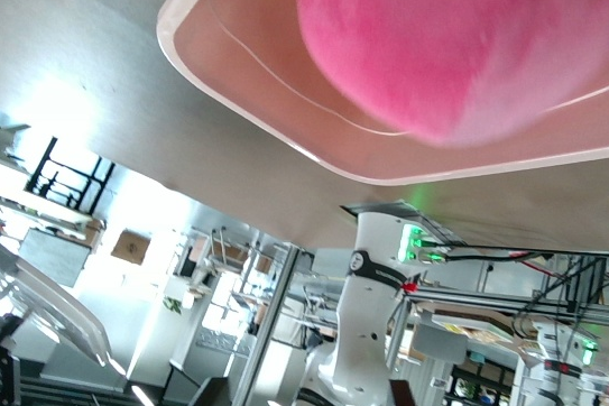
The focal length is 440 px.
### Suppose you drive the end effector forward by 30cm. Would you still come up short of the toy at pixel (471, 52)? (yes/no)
no

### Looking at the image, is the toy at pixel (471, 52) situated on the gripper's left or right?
right

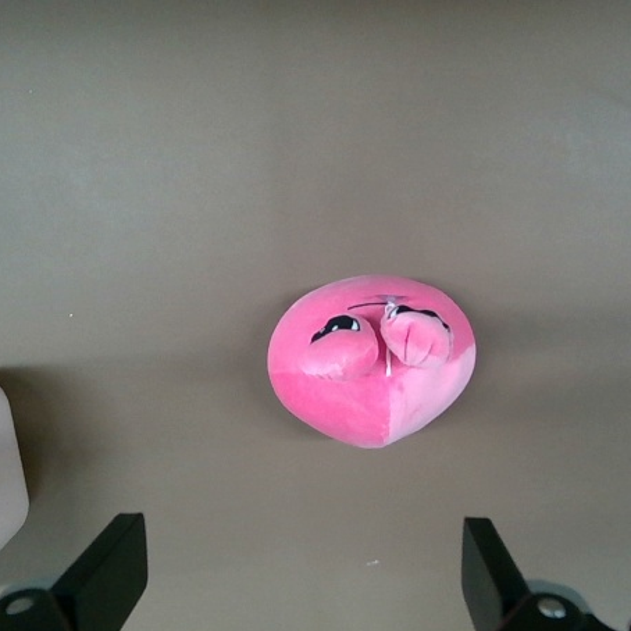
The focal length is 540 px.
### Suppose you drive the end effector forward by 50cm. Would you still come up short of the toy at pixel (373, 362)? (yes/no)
no

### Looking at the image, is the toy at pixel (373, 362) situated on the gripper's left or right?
right

